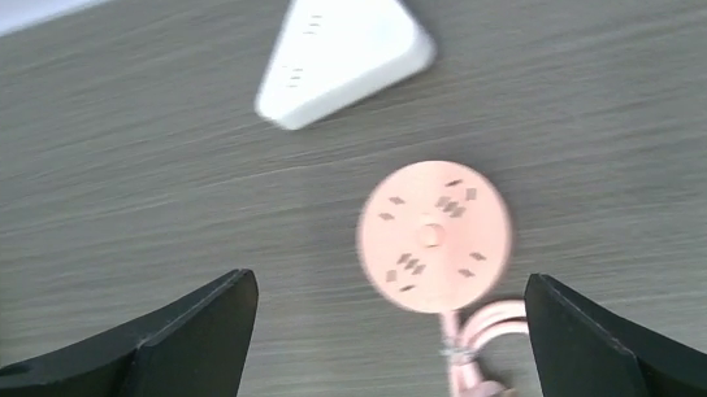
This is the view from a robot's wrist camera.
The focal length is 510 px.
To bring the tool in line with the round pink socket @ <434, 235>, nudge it right.
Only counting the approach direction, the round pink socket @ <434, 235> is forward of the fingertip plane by 12.2 centimeters.
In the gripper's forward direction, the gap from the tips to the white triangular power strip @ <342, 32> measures 25.0 centimeters.
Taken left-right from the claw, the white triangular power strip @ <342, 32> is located 3.8 centimeters to the left.
